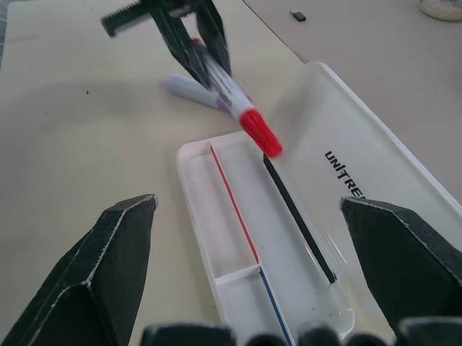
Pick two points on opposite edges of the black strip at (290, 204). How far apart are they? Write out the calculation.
True span ≈ 12.4 cm
Edges: (263, 157), (334, 282)
Apparent span = sqrt((334 - 263)^2 + (282 - 157)^2) = 144 px
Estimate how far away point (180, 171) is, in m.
0.27
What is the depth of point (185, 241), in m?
0.24
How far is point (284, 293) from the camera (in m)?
0.21
